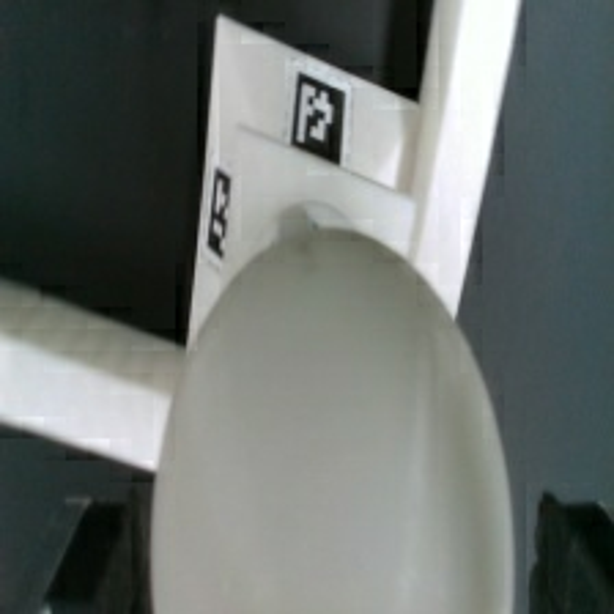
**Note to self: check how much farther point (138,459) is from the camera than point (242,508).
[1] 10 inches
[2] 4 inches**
[2]

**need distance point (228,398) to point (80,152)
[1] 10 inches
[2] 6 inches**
[2]

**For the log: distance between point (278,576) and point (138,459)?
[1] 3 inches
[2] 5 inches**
[2]

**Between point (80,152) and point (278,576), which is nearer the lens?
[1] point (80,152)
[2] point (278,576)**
[2]

